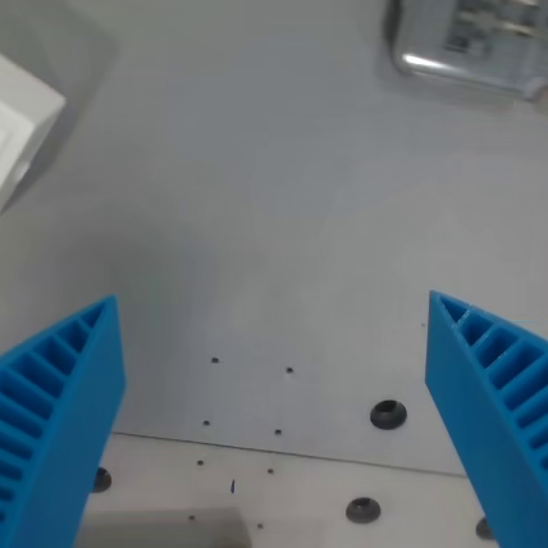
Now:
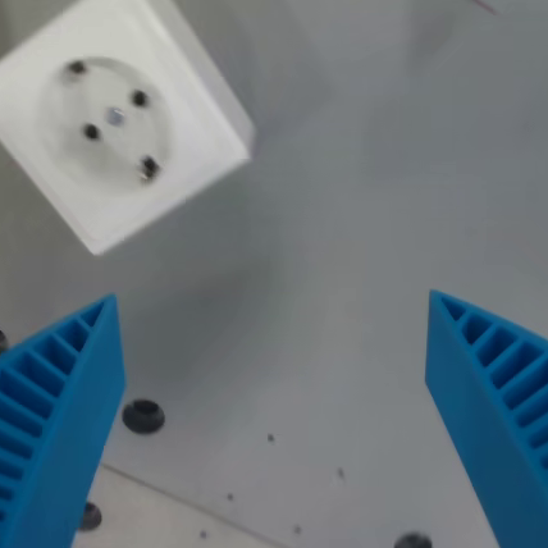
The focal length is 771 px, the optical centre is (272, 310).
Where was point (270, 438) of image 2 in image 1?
[215, 360]
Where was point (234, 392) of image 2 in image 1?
[165, 331]
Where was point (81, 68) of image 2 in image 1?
out of view
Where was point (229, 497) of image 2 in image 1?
[206, 423]
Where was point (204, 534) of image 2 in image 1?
[201, 462]
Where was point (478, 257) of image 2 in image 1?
[310, 136]
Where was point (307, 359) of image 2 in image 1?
[211, 280]
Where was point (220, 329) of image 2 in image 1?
[127, 281]
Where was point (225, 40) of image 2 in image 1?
[10, 38]
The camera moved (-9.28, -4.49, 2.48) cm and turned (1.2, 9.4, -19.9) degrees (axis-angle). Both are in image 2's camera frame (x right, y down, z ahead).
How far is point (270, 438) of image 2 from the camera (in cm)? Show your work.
Same point in image 1: (215, 360)
Lens distortion: small
Corrected for the turn = (215, 360) rotated by (-1.2, -9.4, 19.9) degrees = (70, 332)
Disparity in x = 70 - 270 = -200 px
Pixels from centre = 70 - 272 = -202 px
Depth = (focal length * move right - pixels from centre * move ahead) / disparity = (771 * (-9.28) - (-202) * 2.48) / (-200) = (-7154.88 - (-500.96)) / (-200) = -6653.92 / (-200) = 33.3 cm
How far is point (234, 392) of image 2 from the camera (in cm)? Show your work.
Same point in image 1: (165, 331)
Lens distortion: small
Corrected for the turn = (165, 331) rotated by (-1.2, -9.4, 19.9) degrees = (31, 287)
Disparity in x = 31 - 234 = -203 px
Pixels from centre = 31 - 272 = -241 px
Depth = (focal length * move right - pixels from centre * move ahead) / disparity = (771 * (-9.28) - (-241) * 2.48) / (-203) = (-7154.88 - (-597.68)) / (-203) = -6557.2 / (-203) = 32.3 cm
